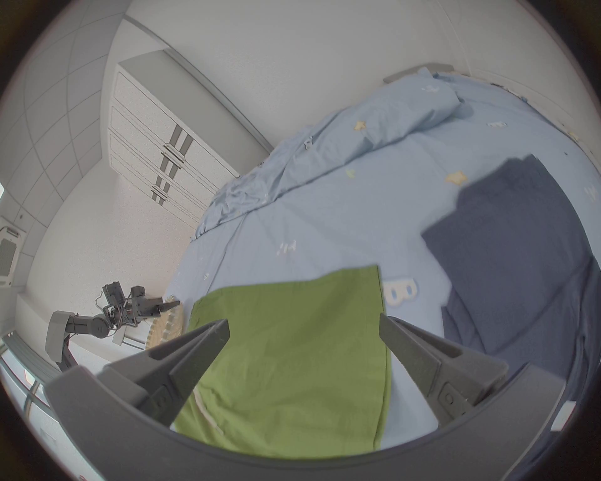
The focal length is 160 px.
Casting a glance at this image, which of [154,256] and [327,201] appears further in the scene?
[154,256]

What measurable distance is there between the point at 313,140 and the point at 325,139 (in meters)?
0.06

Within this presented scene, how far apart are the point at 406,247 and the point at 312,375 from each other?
200mm

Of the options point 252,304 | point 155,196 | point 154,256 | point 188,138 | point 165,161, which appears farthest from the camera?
point 154,256

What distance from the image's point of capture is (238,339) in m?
0.23

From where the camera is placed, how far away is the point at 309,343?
18.7 centimetres

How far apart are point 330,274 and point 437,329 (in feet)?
0.51

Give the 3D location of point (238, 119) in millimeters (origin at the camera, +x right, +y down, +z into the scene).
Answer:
(-563, -1134, 1235)

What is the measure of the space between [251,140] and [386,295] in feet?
5.40

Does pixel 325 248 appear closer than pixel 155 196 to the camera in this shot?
Yes

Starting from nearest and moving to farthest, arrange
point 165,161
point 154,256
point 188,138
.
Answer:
1. point 188,138
2. point 165,161
3. point 154,256

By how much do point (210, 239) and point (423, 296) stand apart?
893 mm

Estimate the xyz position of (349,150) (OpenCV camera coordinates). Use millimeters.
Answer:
(127, -232, 371)

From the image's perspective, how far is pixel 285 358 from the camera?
0.610 ft

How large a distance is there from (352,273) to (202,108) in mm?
1588

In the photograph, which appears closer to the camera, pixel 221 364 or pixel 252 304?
pixel 221 364

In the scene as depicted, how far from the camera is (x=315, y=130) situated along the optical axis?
49.1cm

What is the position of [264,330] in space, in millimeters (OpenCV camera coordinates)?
(-54, 136, 227)

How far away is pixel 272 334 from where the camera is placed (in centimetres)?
21.1

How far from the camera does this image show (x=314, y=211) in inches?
14.05

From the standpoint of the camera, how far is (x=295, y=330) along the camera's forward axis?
0.661 ft

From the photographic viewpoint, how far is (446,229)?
6.09 inches

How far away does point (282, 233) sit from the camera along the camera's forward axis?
0.39 m
